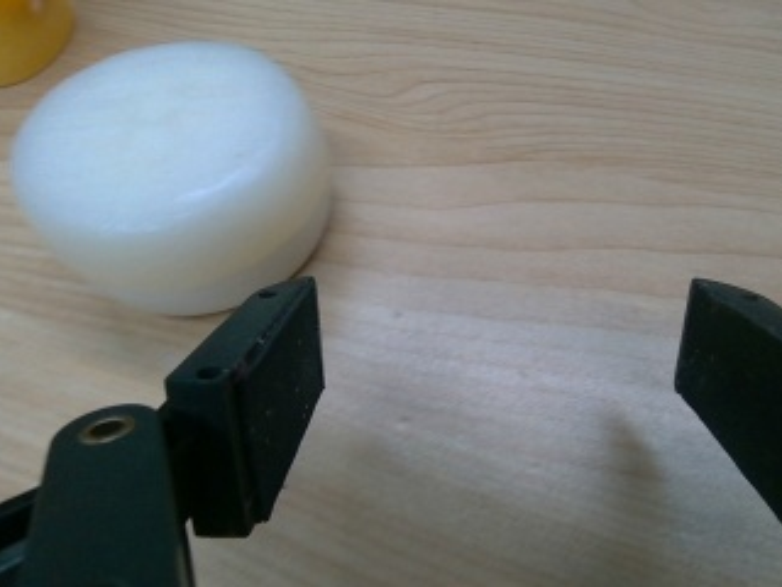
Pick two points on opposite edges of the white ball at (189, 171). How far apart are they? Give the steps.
Physical size ~ 6.2 cm
Edges: (47, 243), (309, 112)
Size in the image = sqrt((309 - 47)**2 + (243 - 112)**2) = 293 px
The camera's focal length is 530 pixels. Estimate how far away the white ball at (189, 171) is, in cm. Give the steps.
Depth = focal length * physical size / size in the image = 530 * 6.2 / 293 = 11.2 cm
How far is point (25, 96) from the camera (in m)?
0.176
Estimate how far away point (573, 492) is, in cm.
11.1
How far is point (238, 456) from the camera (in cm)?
6.4
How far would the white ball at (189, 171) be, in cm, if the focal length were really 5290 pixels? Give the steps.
Depth = focal length * physical size / size in the image = 5290 * 6.2 / 293 = 111.9 cm
